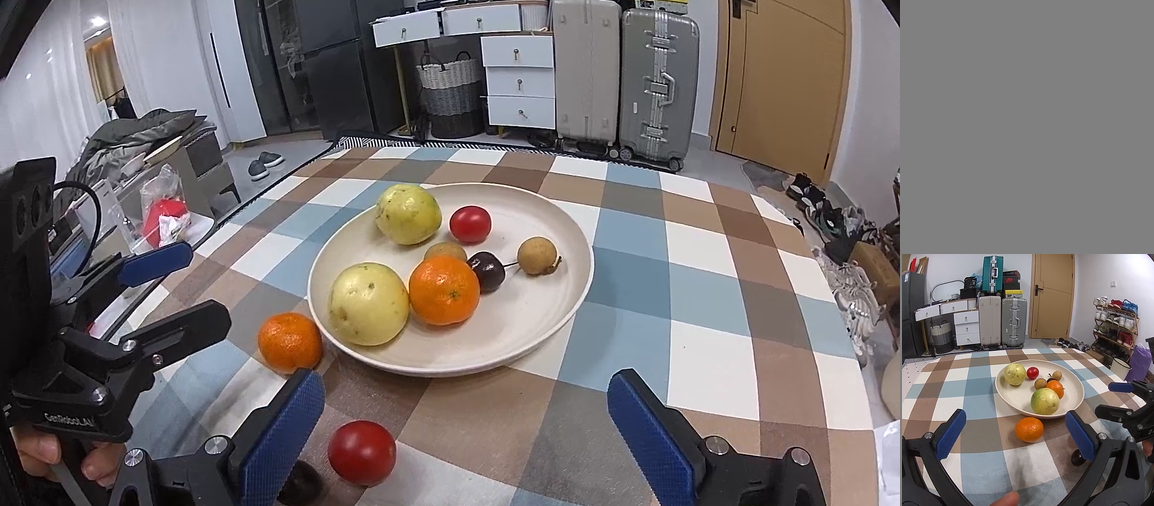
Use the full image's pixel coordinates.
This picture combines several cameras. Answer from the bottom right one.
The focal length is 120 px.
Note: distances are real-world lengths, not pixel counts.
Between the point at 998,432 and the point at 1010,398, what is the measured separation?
0.080 metres

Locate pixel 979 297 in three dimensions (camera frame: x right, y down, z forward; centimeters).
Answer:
(-60.2, -106.6, 116.6)

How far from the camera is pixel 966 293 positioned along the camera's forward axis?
42.29 inches

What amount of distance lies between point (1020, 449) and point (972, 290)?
1.724 metres

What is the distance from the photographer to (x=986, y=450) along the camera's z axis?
0.465ft

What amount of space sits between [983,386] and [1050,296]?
2.261 m

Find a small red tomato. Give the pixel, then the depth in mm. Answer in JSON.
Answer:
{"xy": [1032, 372], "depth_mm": 281}

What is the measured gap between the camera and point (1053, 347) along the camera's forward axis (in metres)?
1.892

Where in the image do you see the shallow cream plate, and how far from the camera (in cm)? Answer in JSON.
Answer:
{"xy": [999, 387], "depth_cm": 23.1}

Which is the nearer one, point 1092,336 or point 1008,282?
point 1008,282

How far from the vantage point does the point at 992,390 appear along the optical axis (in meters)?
0.251

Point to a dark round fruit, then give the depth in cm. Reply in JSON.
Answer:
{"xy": [1077, 459], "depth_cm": 12.5}

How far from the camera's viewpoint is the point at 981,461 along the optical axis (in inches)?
4.95

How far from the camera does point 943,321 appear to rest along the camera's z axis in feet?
4.753

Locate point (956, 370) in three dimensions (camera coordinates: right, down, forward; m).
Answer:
(-0.204, -0.025, 0.294)

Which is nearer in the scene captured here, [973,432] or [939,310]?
[973,432]

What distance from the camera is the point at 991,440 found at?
15.8 centimetres

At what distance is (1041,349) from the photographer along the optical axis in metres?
0.486

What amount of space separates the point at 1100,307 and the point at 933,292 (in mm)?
2641

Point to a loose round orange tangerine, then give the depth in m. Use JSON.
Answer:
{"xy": [1029, 429], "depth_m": 0.147}

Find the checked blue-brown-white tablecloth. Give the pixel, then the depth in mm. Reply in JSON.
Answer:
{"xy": [972, 393], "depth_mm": 234}

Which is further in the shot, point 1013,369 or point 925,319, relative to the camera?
point 925,319
